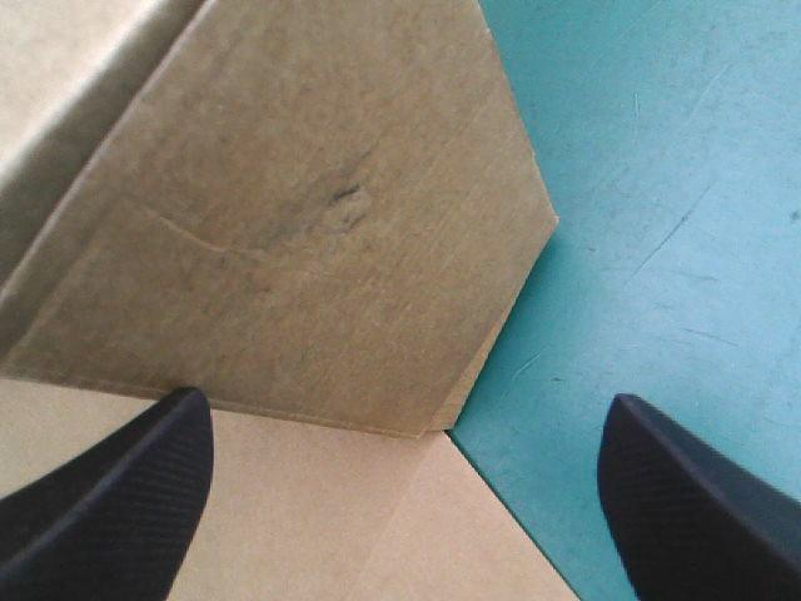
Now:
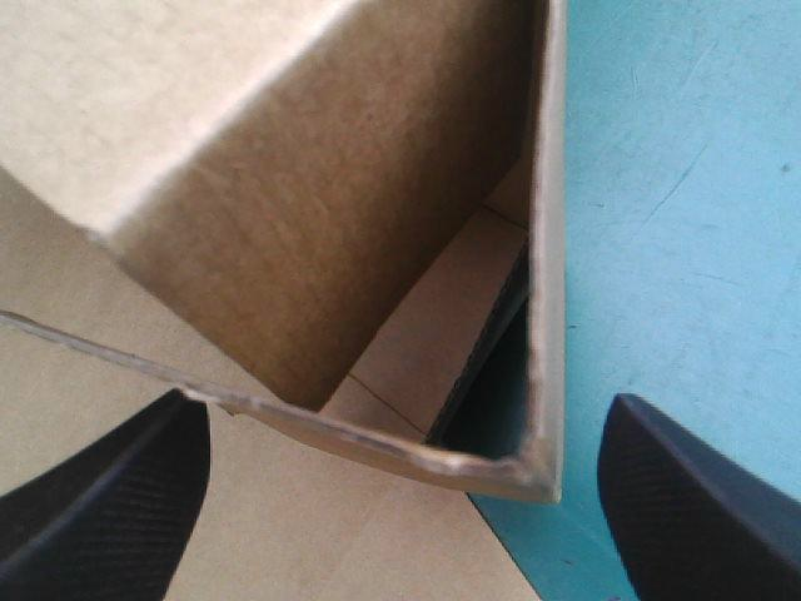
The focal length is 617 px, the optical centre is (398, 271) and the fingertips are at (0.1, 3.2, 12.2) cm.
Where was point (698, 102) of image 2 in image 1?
[705, 135]
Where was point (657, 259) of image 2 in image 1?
[648, 312]
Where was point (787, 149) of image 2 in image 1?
[798, 193]
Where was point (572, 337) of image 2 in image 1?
[557, 390]
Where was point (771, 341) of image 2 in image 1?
[763, 408]
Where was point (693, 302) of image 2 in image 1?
[684, 361]
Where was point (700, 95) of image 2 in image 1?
[707, 127]
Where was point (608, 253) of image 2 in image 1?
[597, 302]
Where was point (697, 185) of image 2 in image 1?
[697, 231]
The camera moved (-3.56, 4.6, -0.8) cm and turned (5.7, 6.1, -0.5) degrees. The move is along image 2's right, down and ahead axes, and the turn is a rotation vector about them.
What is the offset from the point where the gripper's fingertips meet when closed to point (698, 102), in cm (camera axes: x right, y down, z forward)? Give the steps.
Match in image 1: (705, 135)
Lens distortion: small
Corrected for the turn = (705, 135) rotated by (-5.7, -6.1, 0.5) degrees = (624, 205)
Disparity in y = 205 - 102 = 103 px
Pixels from centre = 205 - 271 = -66 px
Depth = (focal length · move down - pixels from centre · move ahead) / disparity = (617 · 4.6 - (-66) · (-0.8)) / 103 = (2838.2 - 52.8) / 103 = 2785.4 / 103 = 27.0 cm
Right of the camera ≈ 13.0 cm
Down from the camera ≈ -7.4 cm
From the fingertips = (right, down, depth) - fingertips = (13.0, -7.4, 27.0) - (0.1, 3.2, 12.2) = (12.9, -10.6, 14.8) cm
Between the fingers? no
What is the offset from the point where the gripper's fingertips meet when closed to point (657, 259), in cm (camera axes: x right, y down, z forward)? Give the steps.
Match in image 1: (648, 312)
Lens distortion: small
Corrected for the turn = (648, 312) rotated by (-5.7, -6.1, 0.5) degrees = (576, 374)
Disparity in y = 374 - 259 = 115 px
Pixels from centre = 374 - 271 = 103 px
Depth = (focal length · move down - pixels from centre · move ahead) / disparity = (617 · 4.6 - 103 · (-0.8)) / 115 = (2838.2 - (-82.4)) / 115 = 2920.6 / 115 = 25.4 cm
Right of the camera = (x - centre x) · depth / focal length = (657 - 398) · 25.4 / 617 = 10.7 cm
Down from the camera = (y - centre y) · depth / focal length = (259 - 271) · 25.4 / 617 = -0.5 cm
From the fingertips = (right, down, depth) - fingertips = (10.7, -0.5, 25.4) - (0.1, 3.2, 12.2) = (10.6, -3.7, 13.2) cm
Between the fingers? no
